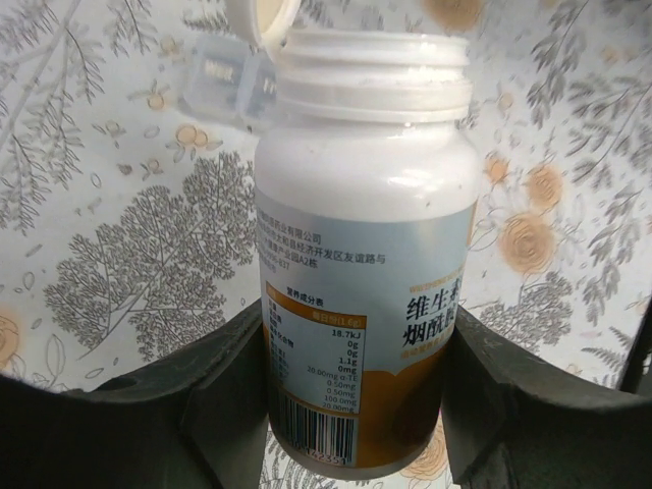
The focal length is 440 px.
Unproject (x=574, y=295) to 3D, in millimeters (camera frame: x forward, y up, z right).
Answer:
(288, -36, 172)

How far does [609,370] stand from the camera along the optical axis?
0.947 feet

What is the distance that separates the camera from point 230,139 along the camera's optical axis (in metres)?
0.26

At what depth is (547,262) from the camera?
286 mm

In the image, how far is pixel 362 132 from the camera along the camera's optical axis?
7.8 cm

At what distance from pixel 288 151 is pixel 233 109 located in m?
0.19

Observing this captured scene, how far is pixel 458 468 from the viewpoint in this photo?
0.10 metres

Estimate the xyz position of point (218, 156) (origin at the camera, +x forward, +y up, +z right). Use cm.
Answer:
(25.4, 5.0, -6.0)

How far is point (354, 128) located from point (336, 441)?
0.236ft

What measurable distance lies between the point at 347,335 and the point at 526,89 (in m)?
0.28

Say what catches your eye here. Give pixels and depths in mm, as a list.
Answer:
- barcode [314, 433]: 105 mm
- pill bottle [367, 203]: 78 mm

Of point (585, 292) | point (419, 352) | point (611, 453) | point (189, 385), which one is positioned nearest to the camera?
point (611, 453)

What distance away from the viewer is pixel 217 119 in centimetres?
25.6

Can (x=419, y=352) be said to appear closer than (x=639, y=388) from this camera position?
Yes

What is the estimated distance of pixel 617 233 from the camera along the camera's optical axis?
0.30 meters

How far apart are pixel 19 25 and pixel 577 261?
36.0 centimetres

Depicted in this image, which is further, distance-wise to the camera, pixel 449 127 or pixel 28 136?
pixel 28 136

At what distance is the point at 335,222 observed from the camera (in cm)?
8.0
